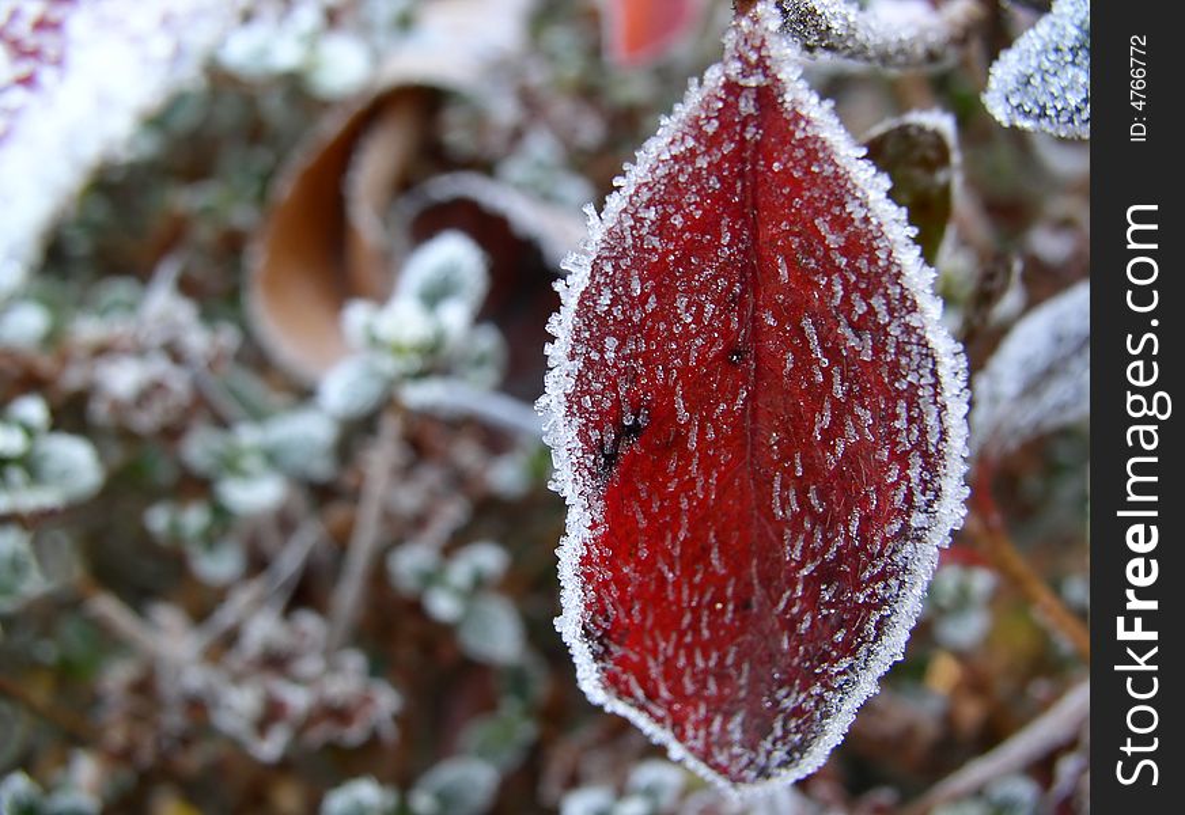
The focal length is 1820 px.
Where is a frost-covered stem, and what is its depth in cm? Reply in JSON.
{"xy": [363, 534], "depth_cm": 14.5}
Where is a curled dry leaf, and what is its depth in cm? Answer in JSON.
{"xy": [332, 232], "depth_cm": 16.0}
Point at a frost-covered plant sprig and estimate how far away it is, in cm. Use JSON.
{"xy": [417, 330], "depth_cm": 13.4}
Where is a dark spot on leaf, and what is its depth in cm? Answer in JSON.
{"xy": [621, 442], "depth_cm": 9.6}
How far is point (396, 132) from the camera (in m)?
0.162
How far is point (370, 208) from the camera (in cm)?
15.6
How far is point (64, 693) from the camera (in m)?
0.144
